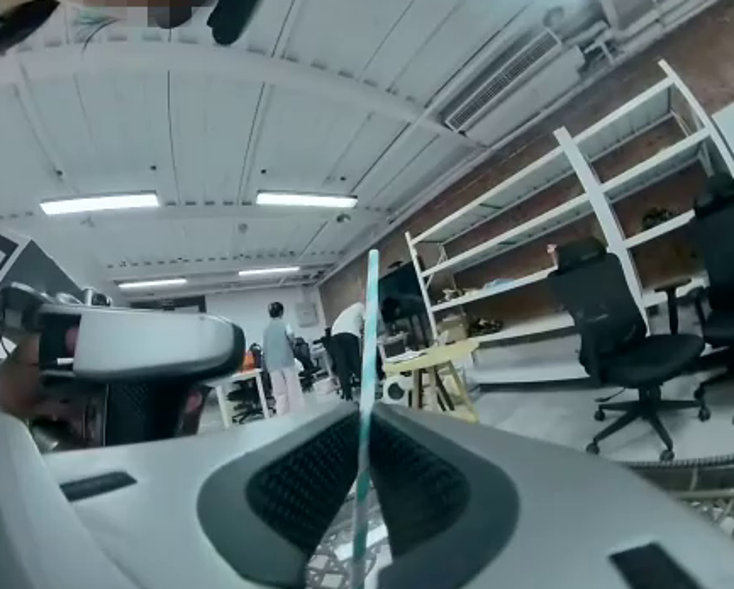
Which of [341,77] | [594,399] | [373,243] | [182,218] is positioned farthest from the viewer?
[373,243]

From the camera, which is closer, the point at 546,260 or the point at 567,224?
the point at 567,224

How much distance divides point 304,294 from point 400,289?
305.0 centimetres

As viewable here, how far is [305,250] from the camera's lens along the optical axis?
15.514ft

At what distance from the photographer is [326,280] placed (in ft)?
19.117

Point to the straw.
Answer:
[368, 348]

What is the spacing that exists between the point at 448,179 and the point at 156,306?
612.6cm

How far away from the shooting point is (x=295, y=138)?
2.012 m

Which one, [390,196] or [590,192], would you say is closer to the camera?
[590,192]

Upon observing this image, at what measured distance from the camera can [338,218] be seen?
10.129 feet

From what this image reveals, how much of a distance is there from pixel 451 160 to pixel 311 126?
1809 millimetres

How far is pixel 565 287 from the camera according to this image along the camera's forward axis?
1.175 meters

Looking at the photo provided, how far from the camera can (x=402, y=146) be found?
243.7 centimetres

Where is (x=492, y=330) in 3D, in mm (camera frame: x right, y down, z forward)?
(1140, 337, 2189)

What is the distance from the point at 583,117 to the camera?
4.954 ft

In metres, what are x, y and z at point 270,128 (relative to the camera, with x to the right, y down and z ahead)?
(-0.819, -1.380, 1.813)

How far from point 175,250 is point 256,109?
2.842m

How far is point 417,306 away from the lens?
3171 millimetres
